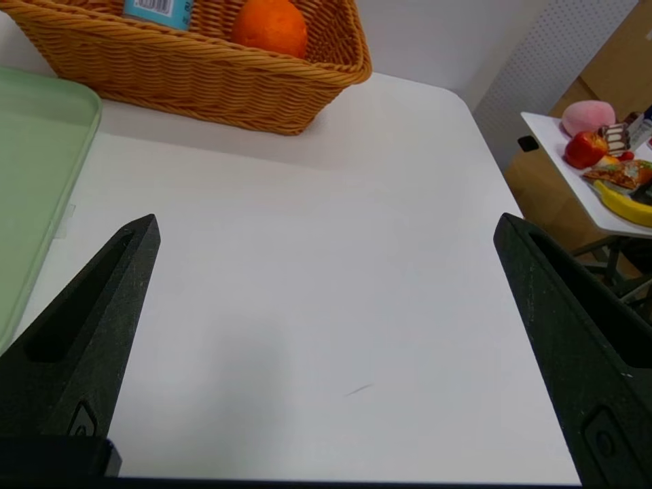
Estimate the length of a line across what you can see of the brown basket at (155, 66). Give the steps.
Real size ≈ 26.5 cm
Opposite edges: (51, 67), (371, 67)
Size in pixels = 371 - 51 = 320 px
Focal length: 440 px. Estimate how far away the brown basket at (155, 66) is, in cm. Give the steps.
Depth = focal length * real size / size in pixels = 440 * 26.5 / 320 = 36.4 cm
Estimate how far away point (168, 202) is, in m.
0.335
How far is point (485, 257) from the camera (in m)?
0.386
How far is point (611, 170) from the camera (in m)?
0.991
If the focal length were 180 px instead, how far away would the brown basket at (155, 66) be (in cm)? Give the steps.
Depth = focal length * real size / size in pixels = 180 * 26.5 / 320 = 14.9 cm
